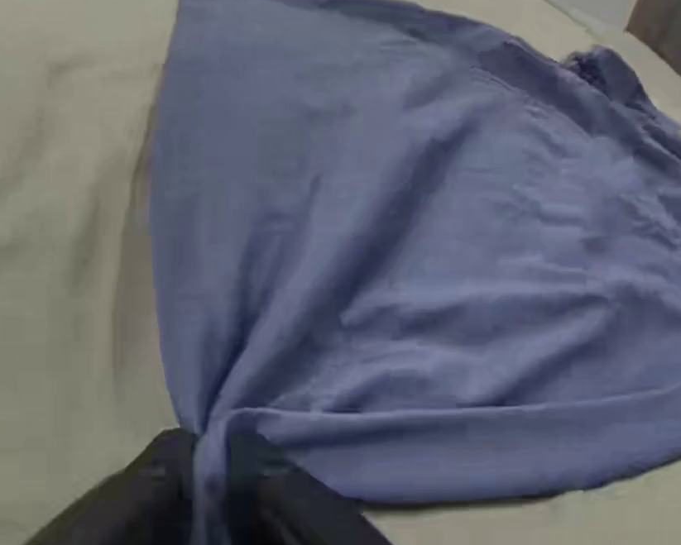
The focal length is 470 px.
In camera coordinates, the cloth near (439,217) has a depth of 8.8 inches.
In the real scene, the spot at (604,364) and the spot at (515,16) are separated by 26.7 inches, point to point.
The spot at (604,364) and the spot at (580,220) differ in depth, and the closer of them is the spot at (604,364).
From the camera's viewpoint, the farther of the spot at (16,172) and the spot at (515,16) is the spot at (515,16).
